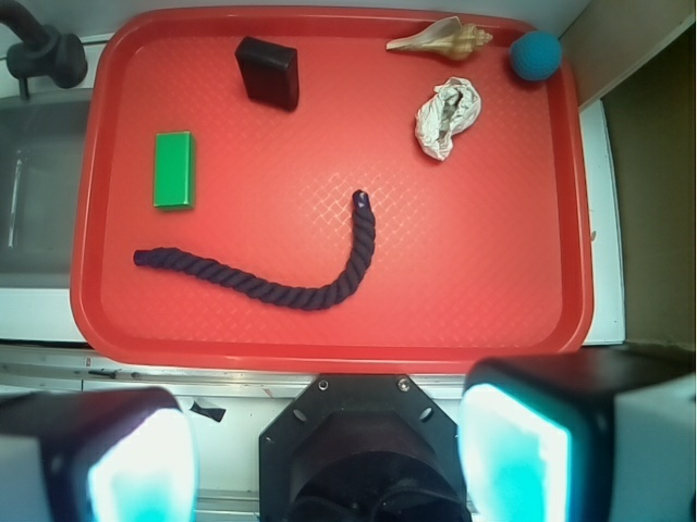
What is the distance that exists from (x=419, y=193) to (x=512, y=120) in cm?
10.9

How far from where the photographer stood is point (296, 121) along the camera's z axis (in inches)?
11.96

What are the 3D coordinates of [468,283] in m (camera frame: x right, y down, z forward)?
(0.113, 0.014, 0.294)

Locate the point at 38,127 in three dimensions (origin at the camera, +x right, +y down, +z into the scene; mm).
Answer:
(-270, -128, 306)

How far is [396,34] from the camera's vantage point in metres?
0.308

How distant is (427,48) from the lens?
30.0 cm

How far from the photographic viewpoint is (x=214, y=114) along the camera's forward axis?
303 mm

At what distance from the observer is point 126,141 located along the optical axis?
300mm

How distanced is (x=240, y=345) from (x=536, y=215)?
270 millimetres

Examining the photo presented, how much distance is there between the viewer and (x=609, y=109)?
1.032 ft

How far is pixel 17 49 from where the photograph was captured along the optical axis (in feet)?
0.901

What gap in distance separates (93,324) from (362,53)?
32.0 centimetres

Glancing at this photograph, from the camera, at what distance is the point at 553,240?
0.299 m

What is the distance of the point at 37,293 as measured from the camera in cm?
29.4

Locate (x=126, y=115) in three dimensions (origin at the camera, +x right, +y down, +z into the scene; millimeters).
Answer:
(-178, -132, 302)

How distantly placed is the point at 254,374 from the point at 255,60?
0.243 metres

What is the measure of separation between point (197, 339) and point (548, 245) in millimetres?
302

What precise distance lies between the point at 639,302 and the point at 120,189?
453 millimetres
